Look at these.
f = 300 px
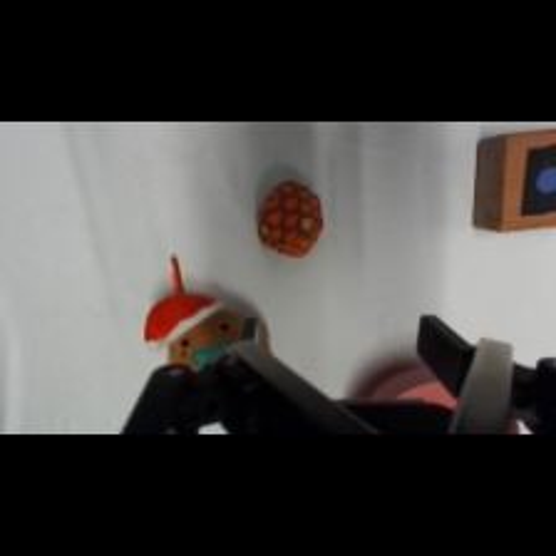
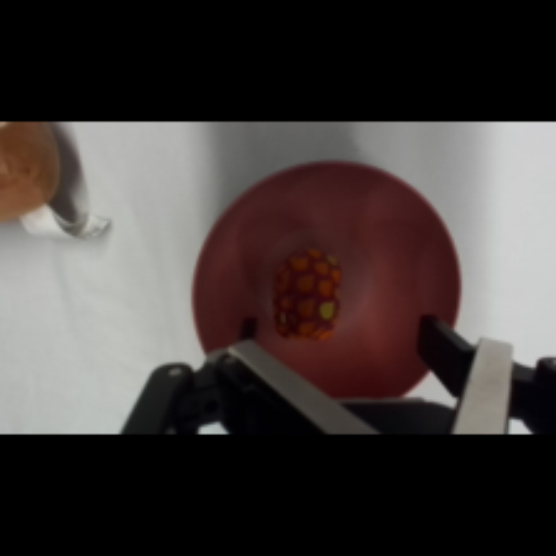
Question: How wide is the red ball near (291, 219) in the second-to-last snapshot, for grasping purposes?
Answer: 0.057 m

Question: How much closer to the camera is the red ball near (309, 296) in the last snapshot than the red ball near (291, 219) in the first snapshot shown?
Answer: 0.064 m

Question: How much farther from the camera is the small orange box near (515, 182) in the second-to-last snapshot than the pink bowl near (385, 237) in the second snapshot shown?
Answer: 0.055 m

